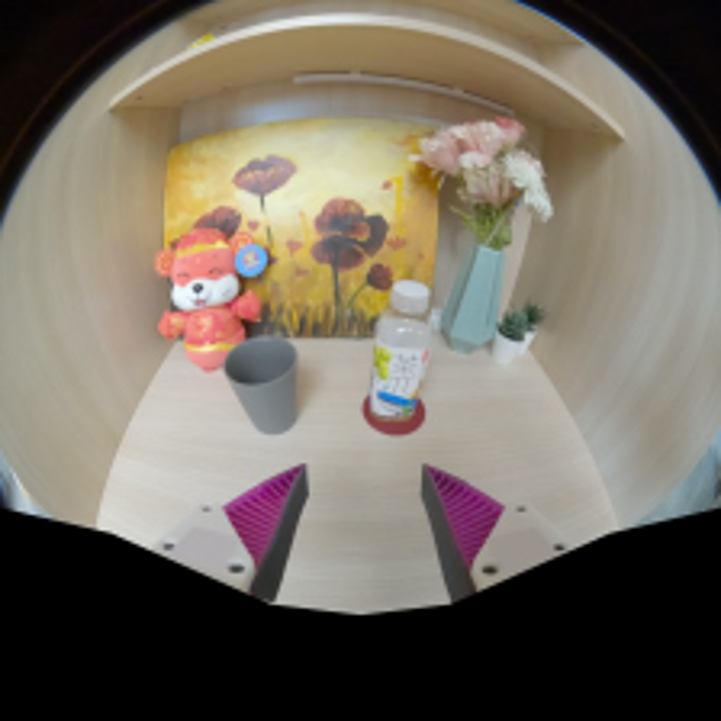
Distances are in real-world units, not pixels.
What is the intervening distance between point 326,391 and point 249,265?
9.05 inches

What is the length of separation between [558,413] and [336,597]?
0.437 meters

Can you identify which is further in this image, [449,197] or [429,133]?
[449,197]

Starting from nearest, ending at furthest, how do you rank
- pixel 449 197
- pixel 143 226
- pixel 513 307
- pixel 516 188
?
1. pixel 516 188
2. pixel 143 226
3. pixel 449 197
4. pixel 513 307

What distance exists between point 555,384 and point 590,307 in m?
0.170

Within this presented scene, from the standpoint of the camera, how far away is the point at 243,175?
36.4 cm

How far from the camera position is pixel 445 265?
54.2cm

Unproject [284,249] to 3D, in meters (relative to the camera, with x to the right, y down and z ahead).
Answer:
(-0.127, -0.182, 0.430)

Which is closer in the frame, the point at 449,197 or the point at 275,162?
the point at 275,162

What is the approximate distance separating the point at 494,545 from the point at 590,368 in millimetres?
435

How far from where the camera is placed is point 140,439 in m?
0.308

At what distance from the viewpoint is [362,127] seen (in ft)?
1.118

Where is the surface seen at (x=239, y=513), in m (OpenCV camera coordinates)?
(-0.050, 0.063, 0.095)

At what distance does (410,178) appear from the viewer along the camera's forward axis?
38.8 centimetres

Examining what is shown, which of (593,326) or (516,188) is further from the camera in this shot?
(593,326)

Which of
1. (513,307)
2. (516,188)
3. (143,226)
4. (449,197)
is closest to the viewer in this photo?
(516,188)

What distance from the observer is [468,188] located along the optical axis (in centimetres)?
32.9

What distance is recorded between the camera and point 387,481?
12.15 inches

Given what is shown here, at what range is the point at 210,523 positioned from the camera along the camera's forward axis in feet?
0.272

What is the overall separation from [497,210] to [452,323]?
0.212 metres

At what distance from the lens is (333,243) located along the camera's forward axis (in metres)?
0.433

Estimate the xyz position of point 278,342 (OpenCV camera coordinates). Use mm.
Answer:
(-102, -21, 336)
